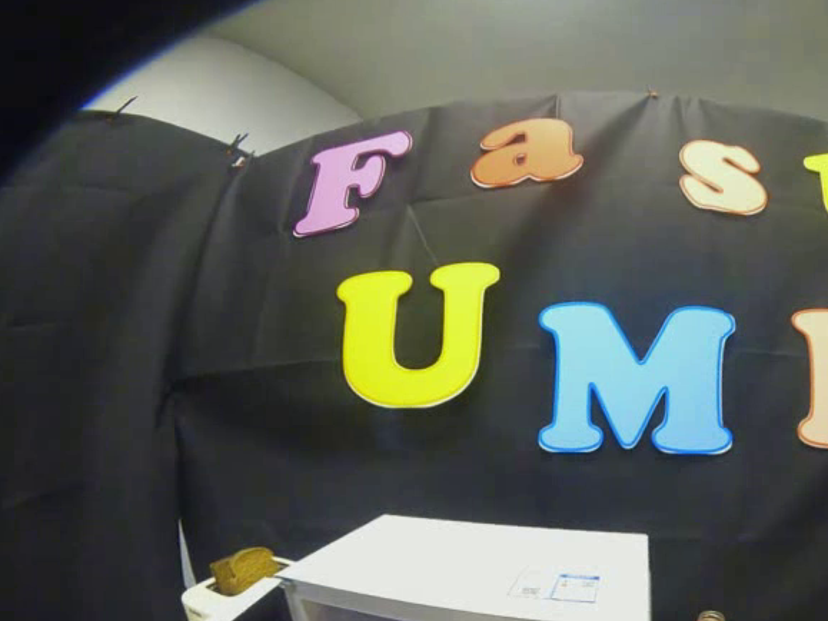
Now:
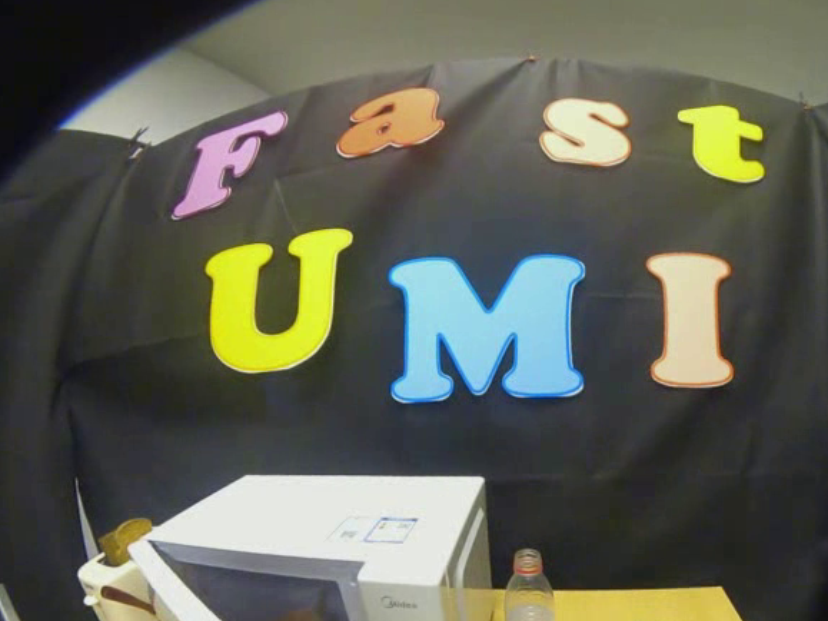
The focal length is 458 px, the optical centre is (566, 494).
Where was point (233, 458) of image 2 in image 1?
[363, 494]
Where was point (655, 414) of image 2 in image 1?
[800, 474]
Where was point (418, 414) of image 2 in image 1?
[564, 463]
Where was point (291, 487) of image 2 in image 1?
[443, 532]
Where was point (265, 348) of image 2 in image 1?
[405, 383]
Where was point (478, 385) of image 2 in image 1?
[628, 438]
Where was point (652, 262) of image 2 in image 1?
[798, 318]
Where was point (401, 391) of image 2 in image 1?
[548, 439]
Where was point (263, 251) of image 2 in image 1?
[402, 279]
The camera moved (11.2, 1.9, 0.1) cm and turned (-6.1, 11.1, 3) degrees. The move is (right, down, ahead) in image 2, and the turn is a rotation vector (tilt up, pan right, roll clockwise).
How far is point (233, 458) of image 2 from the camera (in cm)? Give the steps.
Match in image 1: (363, 494)
Lens distortion: too large to triangulate
Depth by eye ≈ 75.7 cm
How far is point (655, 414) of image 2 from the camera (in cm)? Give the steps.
Match in image 1: (800, 474)
Lens distortion: too large to triangulate
Depth by eye ≈ 81.5 cm
